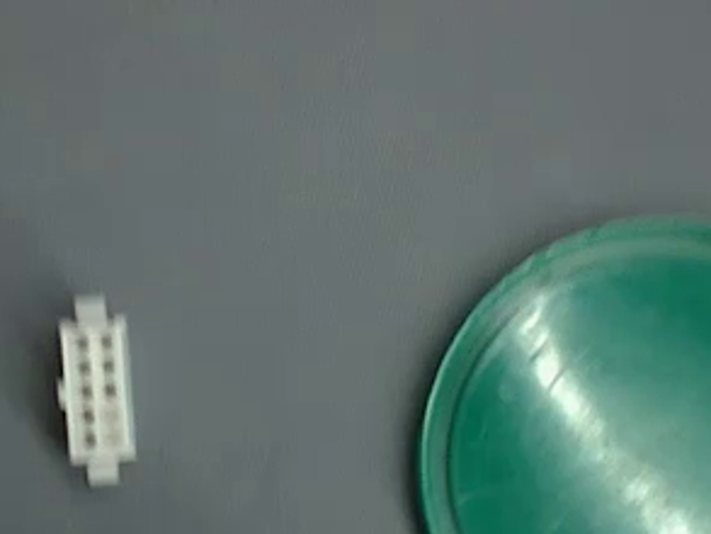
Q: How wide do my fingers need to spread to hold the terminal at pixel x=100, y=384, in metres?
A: 0.012 metres
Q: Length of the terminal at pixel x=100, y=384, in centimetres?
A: 3.3 centimetres
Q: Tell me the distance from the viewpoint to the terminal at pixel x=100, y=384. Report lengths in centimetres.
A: 24.4 centimetres
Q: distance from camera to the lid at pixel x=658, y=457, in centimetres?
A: 26.8 centimetres
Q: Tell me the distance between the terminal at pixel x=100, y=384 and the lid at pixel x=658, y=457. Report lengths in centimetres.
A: 10.3 centimetres
